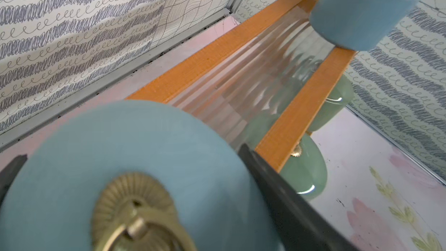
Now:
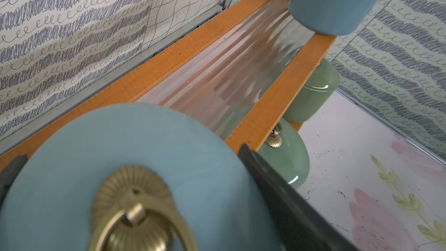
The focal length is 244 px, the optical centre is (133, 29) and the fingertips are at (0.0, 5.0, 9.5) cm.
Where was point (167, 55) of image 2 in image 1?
[195, 59]
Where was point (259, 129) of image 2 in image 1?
[287, 139]
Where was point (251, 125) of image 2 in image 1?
[280, 135]
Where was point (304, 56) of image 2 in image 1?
[326, 69]
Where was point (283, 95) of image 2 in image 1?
[308, 107]
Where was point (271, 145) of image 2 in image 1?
[292, 154]
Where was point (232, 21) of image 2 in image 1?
[256, 30]
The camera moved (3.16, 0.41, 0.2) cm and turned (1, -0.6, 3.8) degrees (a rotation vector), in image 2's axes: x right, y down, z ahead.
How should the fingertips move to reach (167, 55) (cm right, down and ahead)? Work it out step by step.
Match in image 1: (195, 59)
Lens distortion: small
With the camera's turn undone = (195, 59) rotated by (-1, 0.6, -3.8) degrees = (200, 59)
Shift in x = 200 − 167 = 33 px
Pixels from centre = 200 − 133 = 67 px
Depth = (focal length × move right − pixels from centre × move ahead) ÷ shift = (244 × 3.16 − 67 × 0.2) ÷ 33 = (771.04 − 13.4) ÷ 33 = 757.64 ÷ 33 = 23.0 cm
Right of the camera ≈ 3.2 cm
Down from the camera ≈ 2.3 cm
Offset = (right, down, depth) − fingertips = (3.2, 2.3, 23.0) − (0.0, 5.0, 9.5) = (3.2, -2.7, 13.5) cm
Would closing now pinch that exact spot? no
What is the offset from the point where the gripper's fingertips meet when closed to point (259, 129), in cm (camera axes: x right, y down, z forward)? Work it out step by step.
Match in image 1: (287, 139)
Lens distortion: small
With the camera's turn undone = (287, 139) rotated by (-1, 0.6, -3.8) degrees = (299, 134)
Shift in x = 299 − 259 = 40 px
Pixels from centre = 299 − 133 = 166 px
Depth = (focal length × move right − pixels from centre × move ahead) ÷ shift = (244 × 3.16 − 166 × 0.2) ÷ 40 = (771.04 − 33.2) ÷ 40 = 737.84 ÷ 40 = 18.4 cm
Right of the camera ≈ 9.5 cm
Down from the camera ≈ 7.1 cm
Offset = (right, down, depth) − fingertips = (9.5, 7.1, 18.4) − (0.0, 5.0, 9.5) = (9.5, 2.1, 8.9) cm
Would closing now pinch that exact spot? no
